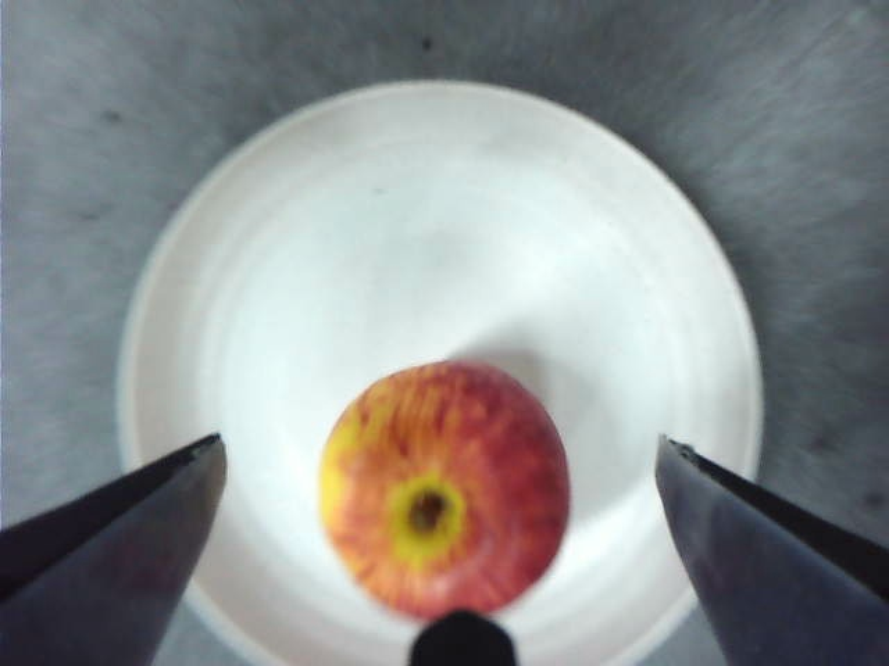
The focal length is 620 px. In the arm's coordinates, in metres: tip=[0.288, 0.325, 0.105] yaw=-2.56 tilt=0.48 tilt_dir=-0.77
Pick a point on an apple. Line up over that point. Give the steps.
Apple: at (446, 486)
Spot straight below the gripper: (464, 443)
Gap right in the image ≈ -0.005 m
Gap up in the image ≈ -0.011 m
Image right, in the arm's axes = (cos(yaw), sin(yaw)) = (cos(-2.56), sin(-2.56)) = (-0.836, -0.549)
Image up, in the arm's axes = (-sin(yaw), cos(yaw)) = (0.549, -0.836)
Move = gap right × image right + gap up × image up = -0.005 × (-0.836, -0.549) + (-0.011) × (0.549, -0.836) = (-0.002, 0.012) m
Goal = tip + move = (0.288, 0.325) + (-0.002, 0.012) = (0.286, 0.337) m
Length of the move = √((-0.002)² + 0.012²) = 0.012 m
Lined up already (within 0.02 m)? 0.012 < 0.02, so yes
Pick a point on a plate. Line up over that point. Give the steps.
Plate: at (416, 208)
Spot straight below the gripper: (464, 443)
Gap right in the image ≈ -0.023 m
Gap up in the image ≈ 0.076 m
Image right, in the arm's axes = (cos(yaw), sin(yaw)) = (cos(-2.56), sin(-2.56)) = (-0.836, -0.549)
Image up, in the arm's axes = (-sin(yaw), cos(yaw)) = (0.549, -0.836)
Move = gap right × image right + gap up × image up = -0.023 × (-0.836, -0.549) + 0.076 × (0.549, -0.836) = (0.061, -0.051) m
Goal = tip + move = (0.288, 0.325) + (0.061, -0.051) = (0.349, 0.274) m
Length of the move = √(0.061² + (-0.051)²) = 0.080 m
Lined up already (within 0.02 m)? 0.080 ≥ 0.02, so no
